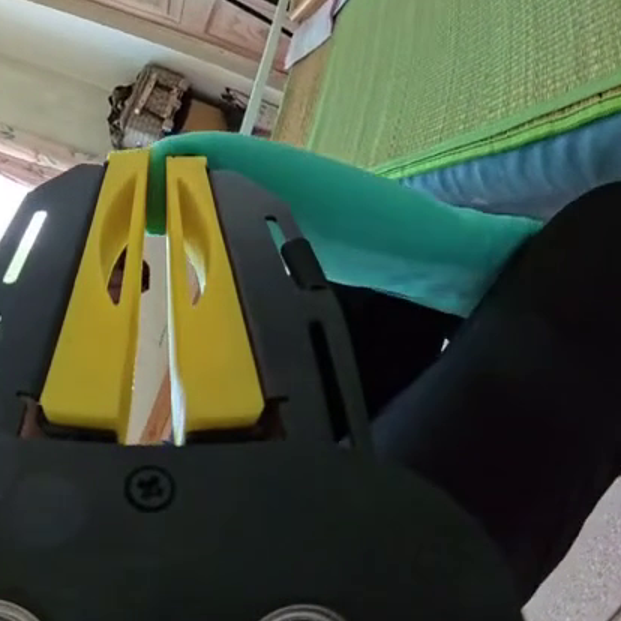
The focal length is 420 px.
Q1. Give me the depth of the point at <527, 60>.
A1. 0.46 metres

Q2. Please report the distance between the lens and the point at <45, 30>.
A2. 2.09 metres

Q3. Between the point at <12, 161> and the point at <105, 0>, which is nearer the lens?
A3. the point at <105, 0>

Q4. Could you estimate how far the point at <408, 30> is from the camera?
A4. 0.72 metres

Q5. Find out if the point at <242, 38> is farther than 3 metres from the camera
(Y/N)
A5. N

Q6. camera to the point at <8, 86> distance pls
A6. 2.54 metres

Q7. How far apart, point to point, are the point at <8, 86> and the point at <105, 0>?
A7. 1.52 metres

